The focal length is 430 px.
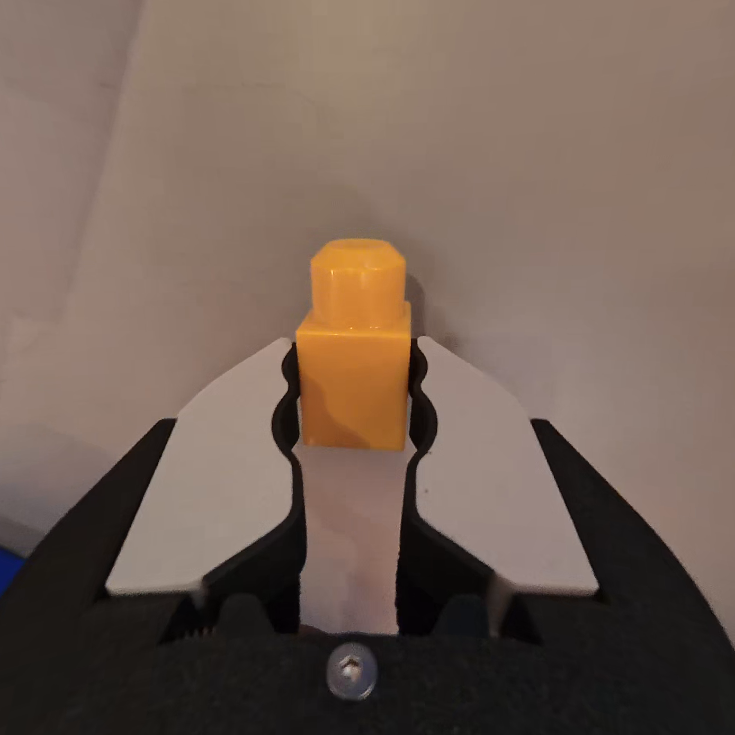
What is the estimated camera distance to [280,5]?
0.133m

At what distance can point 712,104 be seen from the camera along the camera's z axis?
13.1cm

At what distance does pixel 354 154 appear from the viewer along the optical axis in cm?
14.5

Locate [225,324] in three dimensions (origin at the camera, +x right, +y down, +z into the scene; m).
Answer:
(-0.057, -0.017, 0.171)

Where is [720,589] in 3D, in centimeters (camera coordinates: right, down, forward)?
(15.4, 9.7, 18.8)

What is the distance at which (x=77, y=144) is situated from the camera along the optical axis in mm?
153

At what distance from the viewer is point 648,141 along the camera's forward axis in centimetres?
13.6

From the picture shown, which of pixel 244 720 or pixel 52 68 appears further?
pixel 52 68

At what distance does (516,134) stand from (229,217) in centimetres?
10.1

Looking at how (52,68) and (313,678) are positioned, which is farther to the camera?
(52,68)

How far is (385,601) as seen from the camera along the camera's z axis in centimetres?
21.1

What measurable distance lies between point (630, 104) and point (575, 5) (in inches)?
1.27

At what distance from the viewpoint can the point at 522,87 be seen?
0.440 feet

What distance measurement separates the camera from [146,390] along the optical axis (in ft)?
0.606

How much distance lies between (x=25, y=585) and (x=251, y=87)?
14.9cm

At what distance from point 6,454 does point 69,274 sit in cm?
10.4

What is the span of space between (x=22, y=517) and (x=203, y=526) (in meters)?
0.221

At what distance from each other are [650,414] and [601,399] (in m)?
0.019

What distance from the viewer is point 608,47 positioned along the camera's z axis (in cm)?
12.9

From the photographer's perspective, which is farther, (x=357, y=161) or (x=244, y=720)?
(x=357, y=161)

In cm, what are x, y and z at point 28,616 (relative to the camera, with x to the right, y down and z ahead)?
(-4.6, 3.4, 5.6)
